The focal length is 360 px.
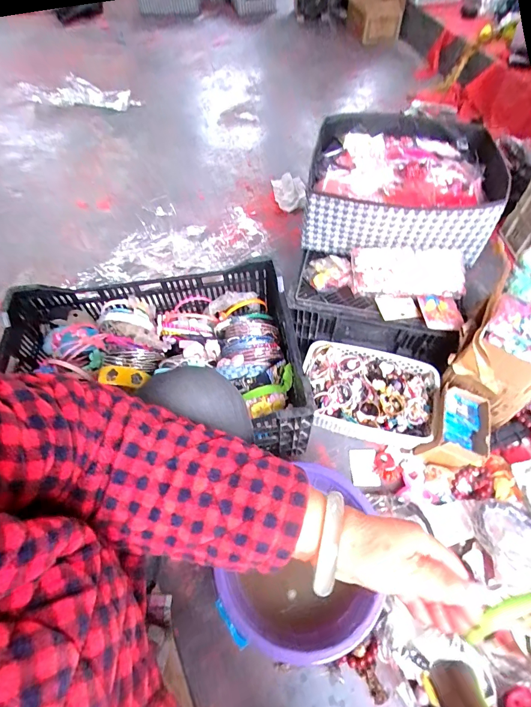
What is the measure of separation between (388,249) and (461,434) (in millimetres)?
424

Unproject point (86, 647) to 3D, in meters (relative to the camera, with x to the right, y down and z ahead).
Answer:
(-0.093, 0.153, 0.187)

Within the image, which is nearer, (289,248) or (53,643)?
(53,643)

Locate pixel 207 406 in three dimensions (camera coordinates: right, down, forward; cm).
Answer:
(-6.0, 5.5, 37.2)

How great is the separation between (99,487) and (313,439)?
1.938 ft

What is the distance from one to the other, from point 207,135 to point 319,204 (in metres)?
1.172

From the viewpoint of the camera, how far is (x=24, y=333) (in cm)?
85.3

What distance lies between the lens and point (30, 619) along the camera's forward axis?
6.83 inches

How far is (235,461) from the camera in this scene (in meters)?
0.296

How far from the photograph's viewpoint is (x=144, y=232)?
1154mm

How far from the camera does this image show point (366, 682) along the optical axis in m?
0.605

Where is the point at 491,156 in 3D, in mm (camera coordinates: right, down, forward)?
(499, -435, 792)

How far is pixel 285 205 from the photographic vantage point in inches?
52.47

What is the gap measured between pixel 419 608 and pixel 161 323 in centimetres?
73.9

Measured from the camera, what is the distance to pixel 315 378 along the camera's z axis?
79.9 cm

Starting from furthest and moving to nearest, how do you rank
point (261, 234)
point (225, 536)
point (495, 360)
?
point (261, 234)
point (495, 360)
point (225, 536)

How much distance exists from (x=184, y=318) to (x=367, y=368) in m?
0.444

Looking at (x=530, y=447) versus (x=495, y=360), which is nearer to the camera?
(x=495, y=360)

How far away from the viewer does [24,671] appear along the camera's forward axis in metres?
0.153

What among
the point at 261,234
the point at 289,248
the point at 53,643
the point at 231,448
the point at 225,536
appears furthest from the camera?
the point at 289,248

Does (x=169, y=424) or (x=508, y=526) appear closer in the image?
(x=169, y=424)

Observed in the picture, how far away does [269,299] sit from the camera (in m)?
0.918

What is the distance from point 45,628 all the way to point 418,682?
690mm
